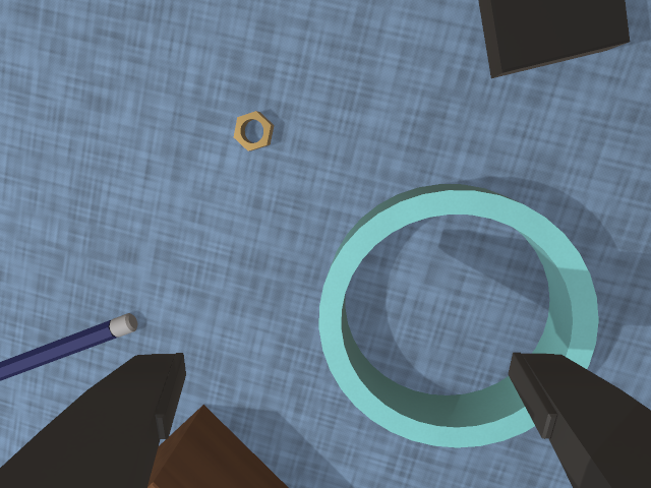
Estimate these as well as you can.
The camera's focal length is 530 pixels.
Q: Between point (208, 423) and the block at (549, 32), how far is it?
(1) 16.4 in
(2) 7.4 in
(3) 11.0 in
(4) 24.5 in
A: 2
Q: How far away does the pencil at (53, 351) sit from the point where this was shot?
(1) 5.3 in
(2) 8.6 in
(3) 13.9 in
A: 2
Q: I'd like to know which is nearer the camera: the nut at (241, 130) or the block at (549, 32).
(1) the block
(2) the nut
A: 1
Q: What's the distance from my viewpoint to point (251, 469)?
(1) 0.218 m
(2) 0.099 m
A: 1
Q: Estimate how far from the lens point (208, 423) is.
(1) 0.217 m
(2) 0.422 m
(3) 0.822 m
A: 1
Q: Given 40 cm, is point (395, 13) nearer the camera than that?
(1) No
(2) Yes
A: 2
